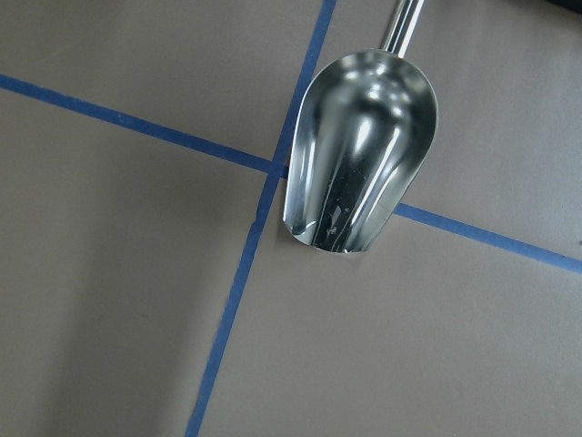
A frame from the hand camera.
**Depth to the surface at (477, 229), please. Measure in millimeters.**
It's 340 millimeters away.

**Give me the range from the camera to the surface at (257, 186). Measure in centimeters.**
Estimated at 32.8 centimeters.

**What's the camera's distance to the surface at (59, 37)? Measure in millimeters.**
I'd say 319 millimeters.

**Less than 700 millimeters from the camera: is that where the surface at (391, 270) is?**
yes

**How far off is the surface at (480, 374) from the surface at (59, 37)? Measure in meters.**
Roughly 0.423 meters.

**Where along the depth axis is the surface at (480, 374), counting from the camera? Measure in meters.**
Estimated at 0.340 meters.

